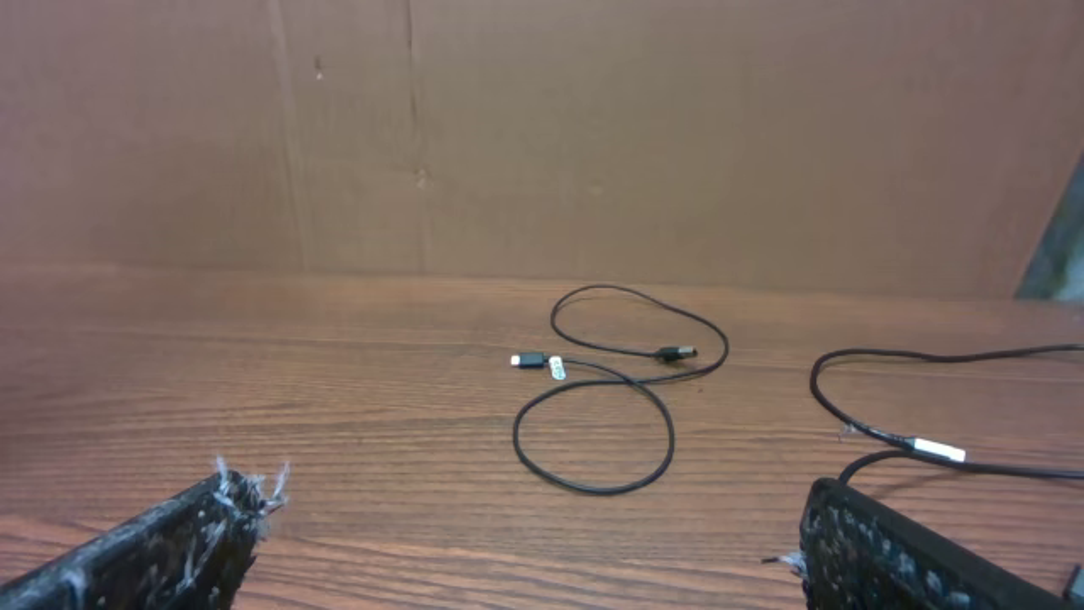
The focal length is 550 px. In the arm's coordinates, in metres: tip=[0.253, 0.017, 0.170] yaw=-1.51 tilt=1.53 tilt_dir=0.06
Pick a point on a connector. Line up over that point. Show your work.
Connector: at (668, 354)
Spot straight below the gripper: below the image
Gap right in the image ~ 0.110 m
Gap up in the image ~ 0.332 m
Image right, in the arm's axes = (cos(yaw), sin(yaw)) = (cos(-1.51), sin(-1.51)) = (0.061, -0.998)
Image up, in the arm's axes = (-sin(yaw), cos(yaw)) = (0.998, 0.061)
Move = gap right * image right + gap up * image up = 0.110 * (0.061, -0.998) + 0.332 * (0.998, 0.061) = (0.338, -0.090) m
Target = tip + move = (0.253, 0.017) + (0.338, -0.090) = (0.591, -0.073) m
Distance to move = sqrt(0.338**2 + (-0.090)**2) = 0.350 m
Lined up before moving (within 0.02 m)? 0.350 >= 0.02, so no
